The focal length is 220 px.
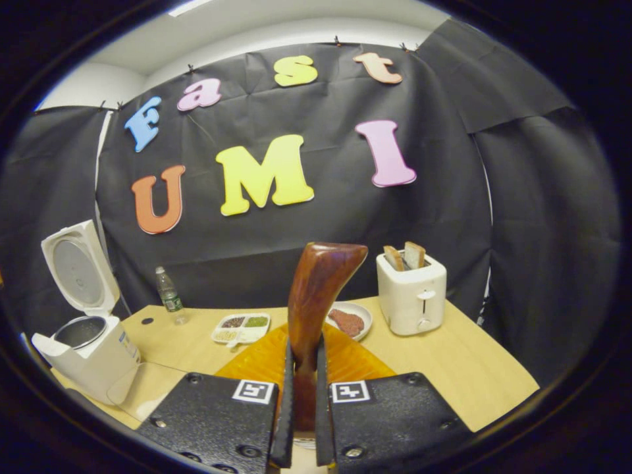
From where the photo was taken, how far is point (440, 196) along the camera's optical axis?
27.03 inches

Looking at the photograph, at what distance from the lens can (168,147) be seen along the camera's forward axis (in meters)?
0.67

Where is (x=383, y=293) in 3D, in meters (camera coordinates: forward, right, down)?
(0.472, 0.163, 0.154)

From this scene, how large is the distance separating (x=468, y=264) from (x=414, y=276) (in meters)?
0.59

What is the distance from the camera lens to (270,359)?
0.277 feet

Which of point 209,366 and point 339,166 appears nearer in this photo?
point 209,366

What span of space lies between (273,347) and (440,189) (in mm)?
814

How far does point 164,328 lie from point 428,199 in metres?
1.06

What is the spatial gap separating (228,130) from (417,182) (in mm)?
756

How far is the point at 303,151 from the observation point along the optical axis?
699mm

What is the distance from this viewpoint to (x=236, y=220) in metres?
0.72

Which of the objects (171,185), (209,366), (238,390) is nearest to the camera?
(238,390)

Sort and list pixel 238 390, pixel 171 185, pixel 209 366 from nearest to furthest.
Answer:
pixel 238 390
pixel 209 366
pixel 171 185

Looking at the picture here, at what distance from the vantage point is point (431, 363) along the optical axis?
27.0 cm

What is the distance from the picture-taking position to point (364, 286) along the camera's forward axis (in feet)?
2.41

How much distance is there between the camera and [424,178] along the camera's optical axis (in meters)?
0.68

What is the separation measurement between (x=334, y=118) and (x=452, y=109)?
56.4 centimetres

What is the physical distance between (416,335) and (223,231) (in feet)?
2.32

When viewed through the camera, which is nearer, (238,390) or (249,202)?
(238,390)

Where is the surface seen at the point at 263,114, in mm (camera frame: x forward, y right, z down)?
(679, -200, -547)

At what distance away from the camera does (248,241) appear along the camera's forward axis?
0.72 metres

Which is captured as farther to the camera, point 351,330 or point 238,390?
point 351,330

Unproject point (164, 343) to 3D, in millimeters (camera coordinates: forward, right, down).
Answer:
(398, -420, 340)
